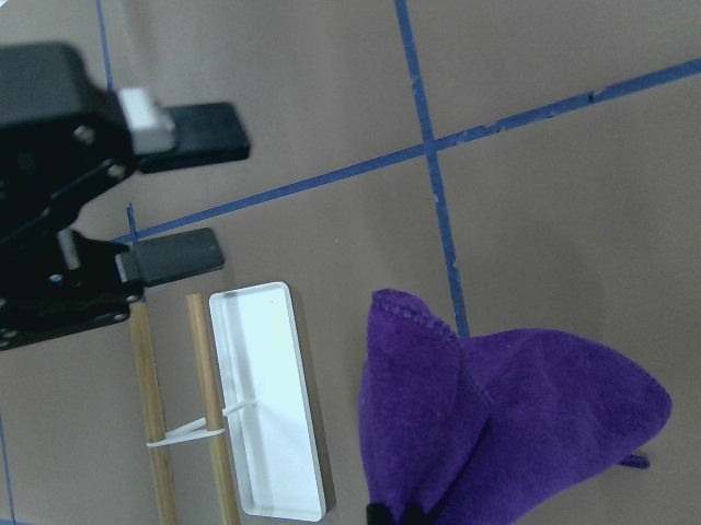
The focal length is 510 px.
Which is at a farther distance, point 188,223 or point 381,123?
point 188,223

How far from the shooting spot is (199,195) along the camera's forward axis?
0.580m

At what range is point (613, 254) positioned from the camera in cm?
37.0

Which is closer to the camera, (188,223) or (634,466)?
(634,466)

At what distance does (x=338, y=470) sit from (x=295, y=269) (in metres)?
0.205

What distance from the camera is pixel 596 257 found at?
1.235 ft

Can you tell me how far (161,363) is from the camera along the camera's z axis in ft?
2.061

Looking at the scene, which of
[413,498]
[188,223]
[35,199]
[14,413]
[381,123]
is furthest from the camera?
[14,413]

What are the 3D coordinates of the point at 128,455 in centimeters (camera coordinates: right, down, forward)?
(-29.5, 25.8, 66.8)

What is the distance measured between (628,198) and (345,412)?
12.20 inches

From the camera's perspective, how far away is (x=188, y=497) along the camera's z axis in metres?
0.611

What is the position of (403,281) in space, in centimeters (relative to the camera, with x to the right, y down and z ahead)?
(4.7, 1.9, 45.6)

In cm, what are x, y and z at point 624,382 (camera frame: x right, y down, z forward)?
(14.9, 6.7, 27.7)

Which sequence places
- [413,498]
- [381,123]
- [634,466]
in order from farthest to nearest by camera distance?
[381,123] → [634,466] → [413,498]

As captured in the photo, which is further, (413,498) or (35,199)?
(35,199)

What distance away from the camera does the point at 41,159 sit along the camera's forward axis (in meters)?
0.163

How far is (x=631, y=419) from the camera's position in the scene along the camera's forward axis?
0.865 feet

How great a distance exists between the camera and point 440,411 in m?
0.169

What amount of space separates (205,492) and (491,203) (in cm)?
46.6

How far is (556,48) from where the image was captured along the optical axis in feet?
1.257

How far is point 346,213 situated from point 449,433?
332 mm

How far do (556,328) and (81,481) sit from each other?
0.694m

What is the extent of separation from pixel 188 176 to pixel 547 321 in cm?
41.8
